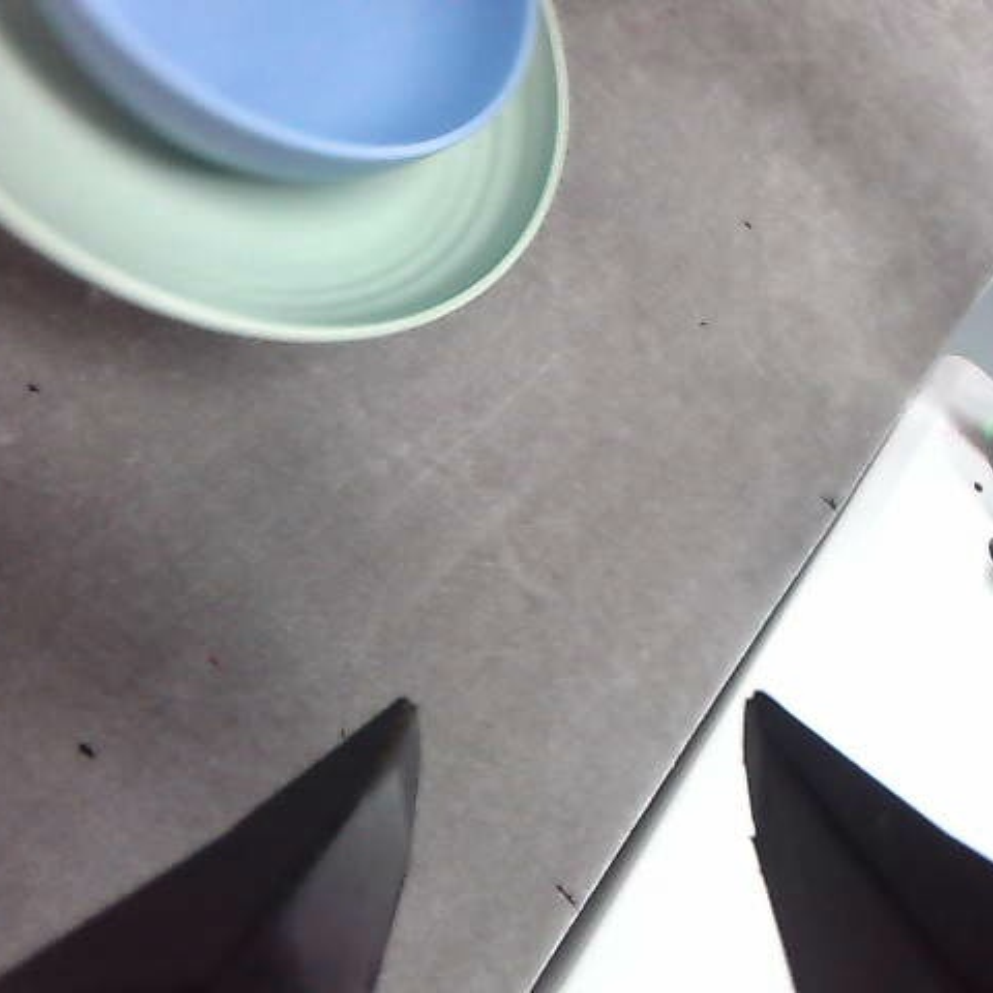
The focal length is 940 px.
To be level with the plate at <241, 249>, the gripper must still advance 0.21 m.
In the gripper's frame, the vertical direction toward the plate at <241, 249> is up.
